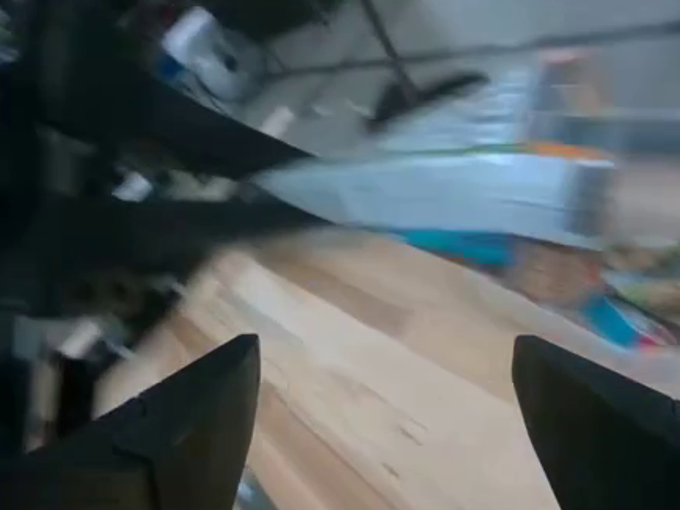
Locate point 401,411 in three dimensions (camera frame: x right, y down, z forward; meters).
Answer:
(0.045, 0.116, 0.375)

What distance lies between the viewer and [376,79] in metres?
3.059

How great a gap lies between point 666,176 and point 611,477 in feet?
1.226

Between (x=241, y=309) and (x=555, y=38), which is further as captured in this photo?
(x=555, y=38)

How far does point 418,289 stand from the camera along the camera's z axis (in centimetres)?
44.7

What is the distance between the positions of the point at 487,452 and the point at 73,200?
0.937ft

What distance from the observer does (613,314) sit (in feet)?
0.968

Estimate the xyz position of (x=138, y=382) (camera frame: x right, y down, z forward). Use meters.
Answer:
(-0.245, 0.155, 0.616)

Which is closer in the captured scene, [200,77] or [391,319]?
[391,319]

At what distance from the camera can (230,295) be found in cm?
62.6

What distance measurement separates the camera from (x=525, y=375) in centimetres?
10.1

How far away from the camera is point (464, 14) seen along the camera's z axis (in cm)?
300.2

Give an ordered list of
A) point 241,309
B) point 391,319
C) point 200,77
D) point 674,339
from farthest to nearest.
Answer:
point 200,77 → point 241,309 → point 391,319 → point 674,339

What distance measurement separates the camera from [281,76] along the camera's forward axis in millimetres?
4031

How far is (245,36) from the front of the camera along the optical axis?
12.922ft

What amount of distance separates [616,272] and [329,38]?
4.051 metres

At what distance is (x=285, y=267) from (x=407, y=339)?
22.1 centimetres

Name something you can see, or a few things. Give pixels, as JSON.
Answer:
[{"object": "held bar", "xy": [465, 185]}]
